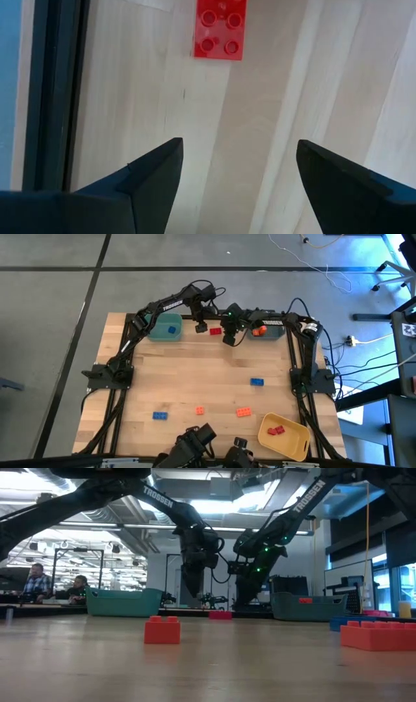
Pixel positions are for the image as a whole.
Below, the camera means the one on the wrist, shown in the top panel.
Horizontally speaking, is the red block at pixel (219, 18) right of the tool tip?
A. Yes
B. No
B
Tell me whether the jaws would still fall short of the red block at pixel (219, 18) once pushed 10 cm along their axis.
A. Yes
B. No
B
